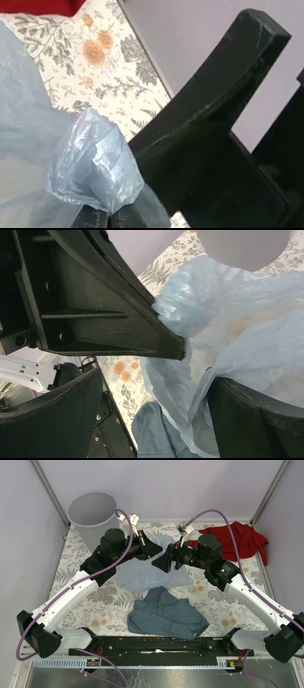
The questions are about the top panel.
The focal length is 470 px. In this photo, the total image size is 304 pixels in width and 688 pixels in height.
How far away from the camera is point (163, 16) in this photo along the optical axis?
819 millimetres

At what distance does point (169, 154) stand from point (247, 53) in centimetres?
4.8

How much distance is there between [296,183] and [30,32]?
48.5 cm

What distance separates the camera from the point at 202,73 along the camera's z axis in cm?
18.6

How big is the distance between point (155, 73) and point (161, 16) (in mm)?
118

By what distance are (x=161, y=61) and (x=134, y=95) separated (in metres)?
0.162

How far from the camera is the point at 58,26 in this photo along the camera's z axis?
645 millimetres

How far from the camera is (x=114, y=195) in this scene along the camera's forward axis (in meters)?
0.128

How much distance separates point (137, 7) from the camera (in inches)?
33.06

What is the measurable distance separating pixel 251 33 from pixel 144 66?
0.581 metres

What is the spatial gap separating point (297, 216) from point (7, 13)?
50.3 centimetres

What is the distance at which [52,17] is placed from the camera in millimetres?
642

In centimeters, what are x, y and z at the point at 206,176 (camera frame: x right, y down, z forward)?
(2.4, 2.8, 21.0)

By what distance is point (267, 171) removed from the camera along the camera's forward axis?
19.4 centimetres

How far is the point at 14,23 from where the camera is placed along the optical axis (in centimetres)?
59.2

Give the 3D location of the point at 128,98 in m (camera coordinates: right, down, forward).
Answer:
(-0.037, -0.022, 0.697)

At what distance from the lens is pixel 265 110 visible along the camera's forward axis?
782 mm

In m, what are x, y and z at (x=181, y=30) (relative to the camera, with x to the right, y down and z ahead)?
(0.048, -0.142, 0.811)
